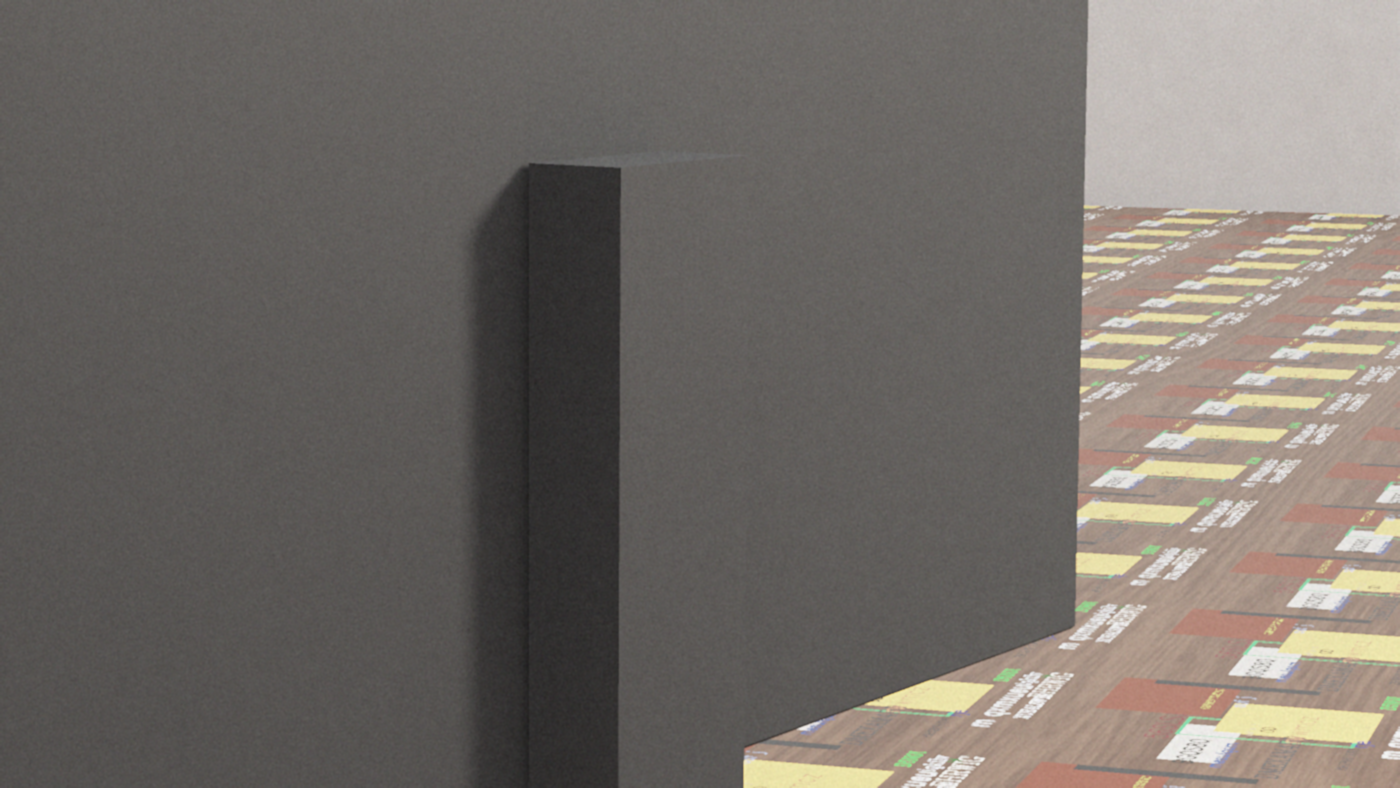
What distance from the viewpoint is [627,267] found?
0.79 metres

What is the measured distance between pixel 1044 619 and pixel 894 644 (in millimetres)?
92

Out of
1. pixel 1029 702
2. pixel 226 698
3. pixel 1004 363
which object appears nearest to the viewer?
pixel 226 698

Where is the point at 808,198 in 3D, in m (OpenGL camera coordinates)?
(0.028, 0.051, -0.907)

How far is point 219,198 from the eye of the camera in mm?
709

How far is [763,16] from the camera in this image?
88.1 cm

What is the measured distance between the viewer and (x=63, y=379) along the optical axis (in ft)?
2.21

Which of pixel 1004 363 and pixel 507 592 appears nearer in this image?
pixel 507 592

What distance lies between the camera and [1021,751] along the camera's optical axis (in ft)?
4.71

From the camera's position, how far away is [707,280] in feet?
2.69

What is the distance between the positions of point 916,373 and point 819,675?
0.09 m

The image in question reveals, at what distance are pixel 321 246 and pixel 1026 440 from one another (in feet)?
1.11

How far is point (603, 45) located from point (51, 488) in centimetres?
20.6

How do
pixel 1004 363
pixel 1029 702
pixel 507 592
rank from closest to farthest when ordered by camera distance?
1. pixel 507 592
2. pixel 1004 363
3. pixel 1029 702

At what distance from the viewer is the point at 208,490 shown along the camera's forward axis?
0.71 meters

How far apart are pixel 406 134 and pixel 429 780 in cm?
14.5

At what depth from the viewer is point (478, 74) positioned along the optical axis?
0.78 metres

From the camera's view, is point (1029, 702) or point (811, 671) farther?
point (1029, 702)

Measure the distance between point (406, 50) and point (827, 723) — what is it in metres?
0.77

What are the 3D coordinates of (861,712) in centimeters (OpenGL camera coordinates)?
(6.9, -13.7, -150.7)

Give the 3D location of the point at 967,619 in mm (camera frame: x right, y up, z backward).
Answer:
(76, -64, -1000)

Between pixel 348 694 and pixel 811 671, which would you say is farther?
pixel 811 671

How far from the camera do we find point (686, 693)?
82.4cm
